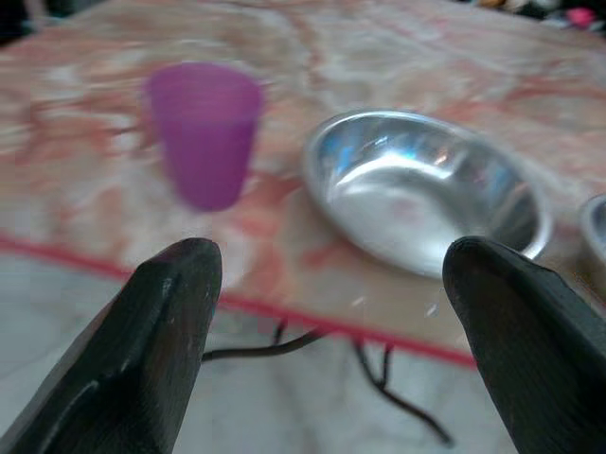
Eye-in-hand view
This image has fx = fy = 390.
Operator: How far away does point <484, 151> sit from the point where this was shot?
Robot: Estimated at 11.5 in.
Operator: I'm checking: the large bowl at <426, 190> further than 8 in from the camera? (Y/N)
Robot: Y
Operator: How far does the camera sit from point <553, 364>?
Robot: I'd say 2.4 in.
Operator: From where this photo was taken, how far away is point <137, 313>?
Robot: Depth: 2.4 in.
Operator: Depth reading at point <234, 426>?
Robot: That's 32.5 in.
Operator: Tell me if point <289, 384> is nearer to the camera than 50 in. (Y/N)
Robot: Y
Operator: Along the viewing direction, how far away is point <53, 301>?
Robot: It's roughly 35.8 in from the lens.
